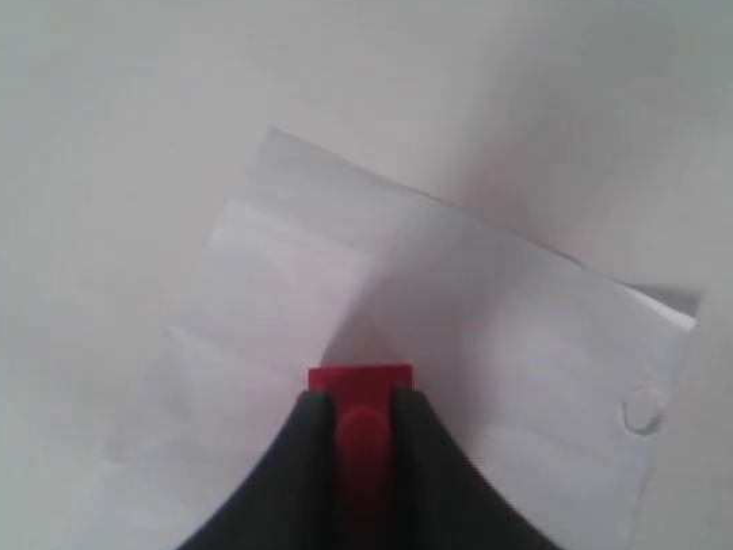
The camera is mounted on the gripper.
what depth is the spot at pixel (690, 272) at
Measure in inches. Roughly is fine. 6
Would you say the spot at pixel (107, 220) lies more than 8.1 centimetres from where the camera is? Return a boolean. True
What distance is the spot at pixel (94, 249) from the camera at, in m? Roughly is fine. 0.14
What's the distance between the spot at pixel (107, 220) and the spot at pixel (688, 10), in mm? 135
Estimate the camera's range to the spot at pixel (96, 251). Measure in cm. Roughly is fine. 14
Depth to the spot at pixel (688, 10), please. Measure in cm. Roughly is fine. 15
